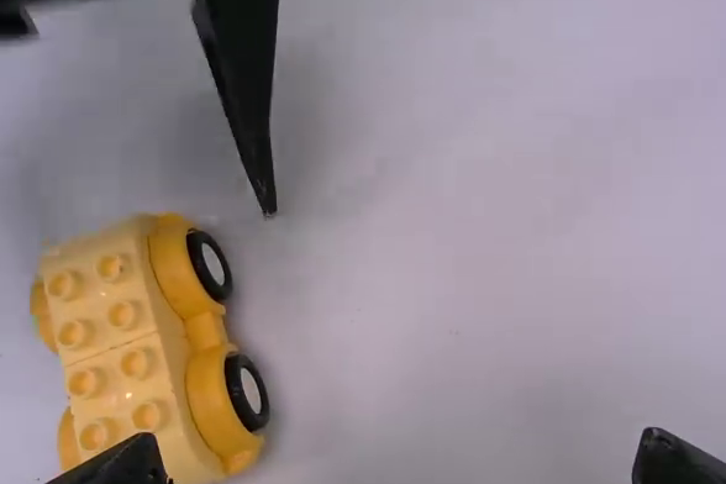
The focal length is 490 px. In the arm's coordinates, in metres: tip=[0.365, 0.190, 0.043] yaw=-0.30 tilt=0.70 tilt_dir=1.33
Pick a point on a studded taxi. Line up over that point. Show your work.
Studded taxi: at (142, 351)
Where the gripper would land: (411, 434)
Error right in the image ≈ -0.079 m
Error up in the image ≈ 0.026 m
Image right, in the arm's axes = (cos(yaw), sin(yaw)) = (cos(-0.30), sin(-0.30)) = (0.955, -0.296)
Image up, in the arm's axes = (-sin(yaw), cos(yaw)) = (0.296, 0.955)
Move = error right × image right + error up × image up = -0.079 × (0.955, -0.296) + 0.026 × (0.296, 0.955) = (-0.068, 0.048) m
Goal = tip + move = (0.365, 0.190) + (-0.068, 0.048) = (0.297, 0.238) m
Distance to move = √((-0.068)² + 0.048²) = 0.083 m
Lined up already (within 0.02 m)? 0.083 ≥ 0.02, so no
